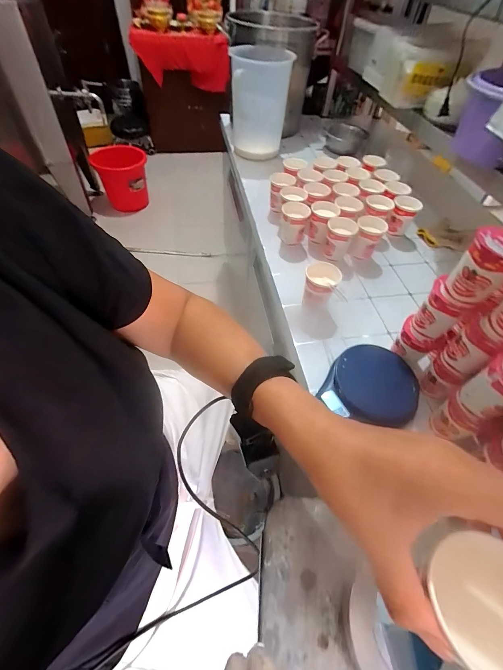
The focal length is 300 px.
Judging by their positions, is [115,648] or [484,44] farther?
[484,44]

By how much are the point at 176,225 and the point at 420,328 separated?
6.897ft

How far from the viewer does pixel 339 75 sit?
4.170ft

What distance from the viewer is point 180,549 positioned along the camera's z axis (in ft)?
1.482

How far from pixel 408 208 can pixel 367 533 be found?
78.6cm

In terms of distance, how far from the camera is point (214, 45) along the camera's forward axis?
2.120m

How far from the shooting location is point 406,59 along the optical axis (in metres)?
0.772

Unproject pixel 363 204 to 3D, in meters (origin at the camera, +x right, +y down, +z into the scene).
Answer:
(0.276, -0.322, 0.731)

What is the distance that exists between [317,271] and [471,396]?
1.059ft

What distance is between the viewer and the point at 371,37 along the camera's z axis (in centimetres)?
87.7

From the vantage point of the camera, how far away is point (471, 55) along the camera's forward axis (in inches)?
29.83

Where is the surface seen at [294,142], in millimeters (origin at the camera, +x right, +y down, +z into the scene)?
(173, -767, 1181)

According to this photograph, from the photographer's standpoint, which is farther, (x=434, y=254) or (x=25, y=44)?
(x=25, y=44)

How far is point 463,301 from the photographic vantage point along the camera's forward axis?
40.9cm

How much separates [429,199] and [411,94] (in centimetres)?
28.9

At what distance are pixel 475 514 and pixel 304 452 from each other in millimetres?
95

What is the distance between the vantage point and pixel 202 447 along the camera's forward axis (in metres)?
0.568

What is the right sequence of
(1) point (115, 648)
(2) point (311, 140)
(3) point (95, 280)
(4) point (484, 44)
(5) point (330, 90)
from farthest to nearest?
(5) point (330, 90), (2) point (311, 140), (4) point (484, 44), (1) point (115, 648), (3) point (95, 280)

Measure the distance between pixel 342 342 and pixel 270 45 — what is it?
3.401 feet

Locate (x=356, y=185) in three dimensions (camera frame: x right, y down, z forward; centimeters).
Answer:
(28.2, -40.4, 79.9)

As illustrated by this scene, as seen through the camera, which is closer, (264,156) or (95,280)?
(95,280)

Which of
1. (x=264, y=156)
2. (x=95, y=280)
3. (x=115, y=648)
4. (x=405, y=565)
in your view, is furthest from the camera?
(x=264, y=156)

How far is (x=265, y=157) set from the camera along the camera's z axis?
103.1 cm
